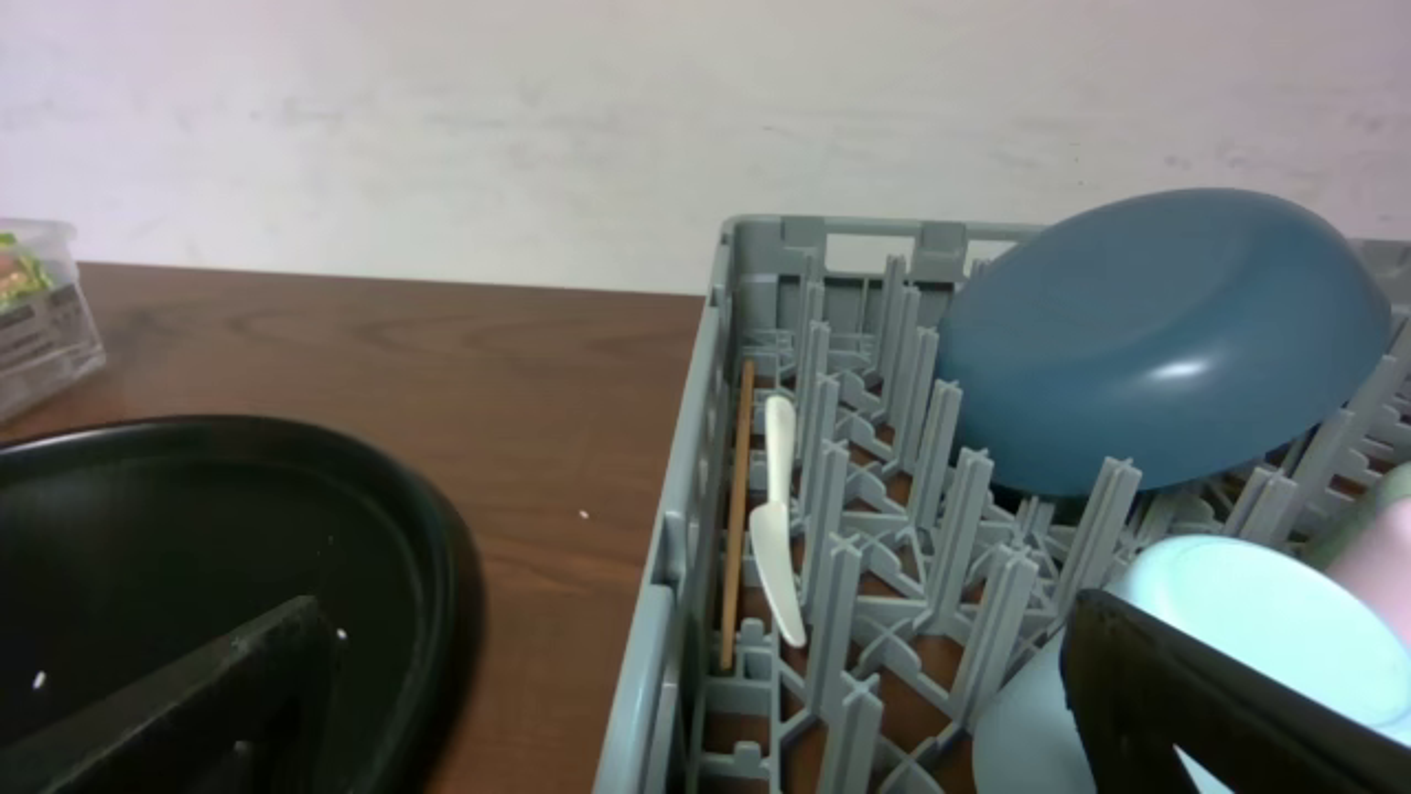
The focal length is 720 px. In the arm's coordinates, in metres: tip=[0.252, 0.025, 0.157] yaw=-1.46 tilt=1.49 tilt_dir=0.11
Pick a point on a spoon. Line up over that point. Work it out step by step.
Spoon: at (777, 550)
Spot straight below the gripper: below the picture
Gap right in the picture ≈ 0.033 m
Gap up in the picture ≈ 0.175 m
Picture right, in the arm's axes = (cos(yaw), sin(yaw)) = (cos(-1.46), sin(-1.46)) = (0.111, -0.994)
Picture up, in the arm's axes = (-sin(yaw), cos(yaw)) = (0.994, 0.111)
Move = gap right × picture right + gap up × picture up = 0.033 × (0.111, -0.994) + 0.175 × (0.994, 0.111) = (0.178, -0.013) m
Target = tip + move = (0.252, 0.025) + (0.178, -0.013) = (0.430, 0.012) m
Length of the move = √(0.178² + (-0.013)²) = 0.178 m
Already lined up (within 0.02 m)? 0.178 ≥ 0.02, so no
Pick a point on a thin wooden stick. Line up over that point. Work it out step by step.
Thin wooden stick: at (737, 519)
Spot straight below the gripper: below the picture
Gap right in the picture ≈ 0.016 m
Gap up in the picture ≈ 0.198 m
Picture right, in the arm's axes = (cos(yaw), sin(yaw)) = (cos(-1.46), sin(-1.46)) = (0.111, -0.994)
Picture up, in the arm's axes = (-sin(yaw), cos(yaw)) = (0.994, 0.111)
Move = gap right × picture right + gap up × picture up = 0.016 × (0.111, -0.994) + 0.198 × (0.994, 0.111) = (0.199, 0.006) m
Target = tip + move = (0.252, 0.025) + (0.199, 0.006) = (0.451, 0.031) m
Length of the move = √(0.199² + 0.006²) = 0.199 m
Already lined up (within 0.02 m)? 0.199 ≥ 0.02, so no
